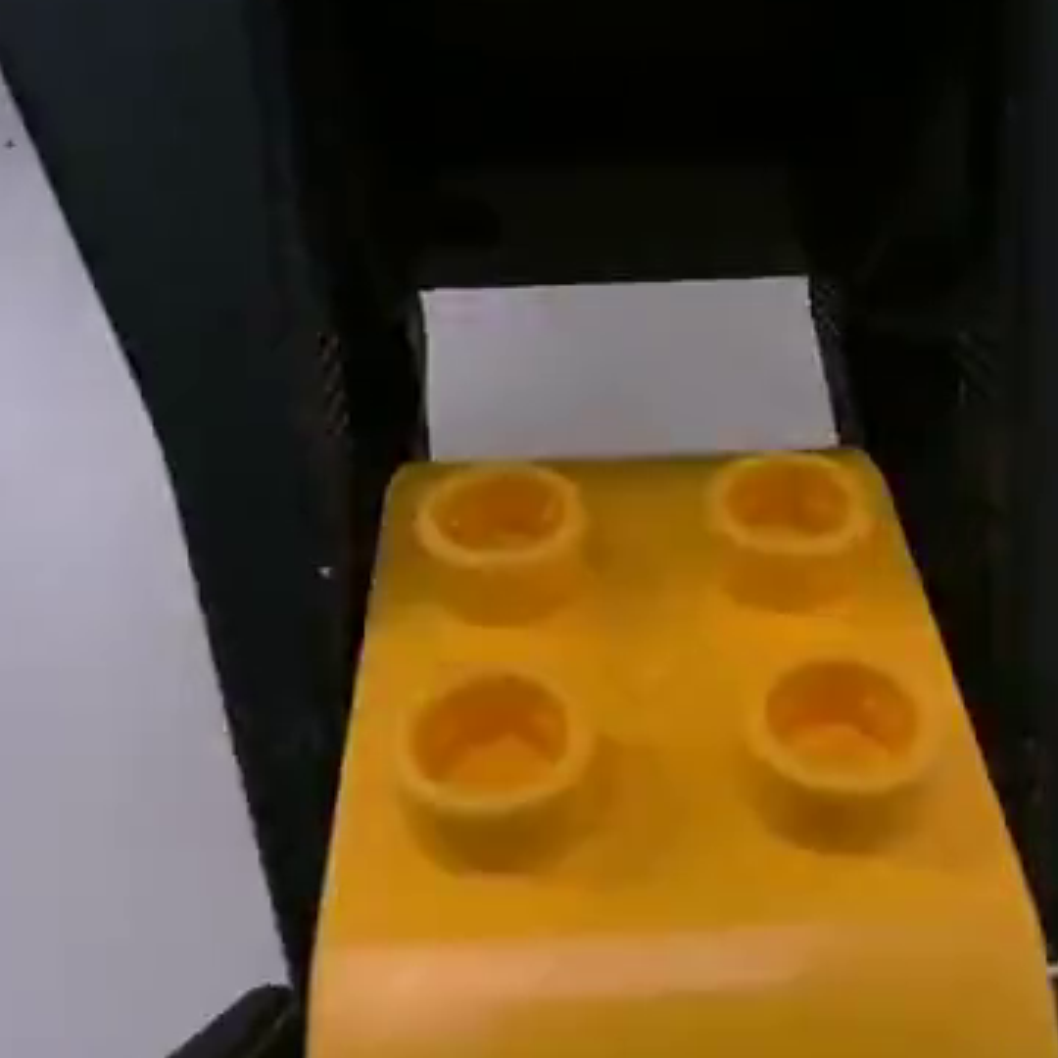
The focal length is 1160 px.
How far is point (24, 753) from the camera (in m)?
0.133
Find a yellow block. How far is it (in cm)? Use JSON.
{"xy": [686, 1012], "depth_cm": 5.7}
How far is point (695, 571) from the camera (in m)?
0.076
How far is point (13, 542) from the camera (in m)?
0.159
